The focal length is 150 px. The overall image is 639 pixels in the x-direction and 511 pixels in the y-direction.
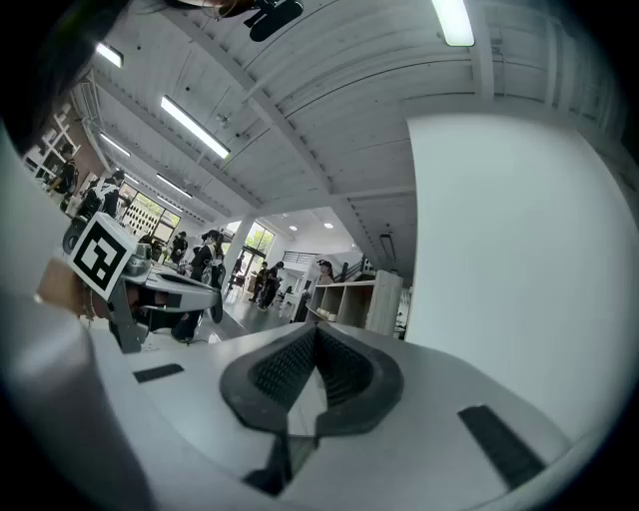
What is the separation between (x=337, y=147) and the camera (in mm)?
1642

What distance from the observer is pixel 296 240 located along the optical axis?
5.158 m

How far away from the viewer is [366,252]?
12.640 ft

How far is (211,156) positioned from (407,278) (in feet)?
18.555

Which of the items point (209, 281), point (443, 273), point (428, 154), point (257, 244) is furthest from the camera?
point (257, 244)

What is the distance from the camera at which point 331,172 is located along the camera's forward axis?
2047 millimetres

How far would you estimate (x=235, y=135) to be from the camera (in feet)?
5.673

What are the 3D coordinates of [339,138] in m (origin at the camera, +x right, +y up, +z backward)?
(0.244, 1.308, -1.521)

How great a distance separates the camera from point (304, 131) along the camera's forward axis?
154.2cm

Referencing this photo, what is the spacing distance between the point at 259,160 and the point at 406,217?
2.683 metres

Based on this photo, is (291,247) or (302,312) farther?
(291,247)

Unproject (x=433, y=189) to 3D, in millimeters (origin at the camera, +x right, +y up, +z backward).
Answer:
(487, 258, -523)

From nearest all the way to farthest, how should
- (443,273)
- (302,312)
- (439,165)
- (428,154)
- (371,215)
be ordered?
(443,273)
(439,165)
(428,154)
(371,215)
(302,312)

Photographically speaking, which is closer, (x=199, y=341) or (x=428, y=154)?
(x=428, y=154)

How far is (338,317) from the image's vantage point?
0.706 metres

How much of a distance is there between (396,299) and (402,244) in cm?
315.6

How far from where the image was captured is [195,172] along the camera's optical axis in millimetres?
2715

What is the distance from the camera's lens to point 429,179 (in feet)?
1.806

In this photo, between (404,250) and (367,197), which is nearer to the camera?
(367,197)

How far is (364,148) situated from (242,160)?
2.026 m

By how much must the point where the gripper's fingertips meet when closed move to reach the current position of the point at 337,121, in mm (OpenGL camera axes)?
(211, 1446, -1226)

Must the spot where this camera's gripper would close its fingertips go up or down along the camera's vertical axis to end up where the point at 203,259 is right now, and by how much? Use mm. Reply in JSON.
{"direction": "down", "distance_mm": 68}

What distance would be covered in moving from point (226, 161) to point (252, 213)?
1.555 meters

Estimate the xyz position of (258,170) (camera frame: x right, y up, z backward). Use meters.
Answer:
(-1.082, 1.415, -2.387)

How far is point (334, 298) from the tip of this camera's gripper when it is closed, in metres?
0.980

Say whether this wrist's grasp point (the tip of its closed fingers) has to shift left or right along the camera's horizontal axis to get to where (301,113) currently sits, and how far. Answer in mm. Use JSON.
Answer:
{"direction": "left", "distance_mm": 194}

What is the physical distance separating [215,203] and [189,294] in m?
4.971
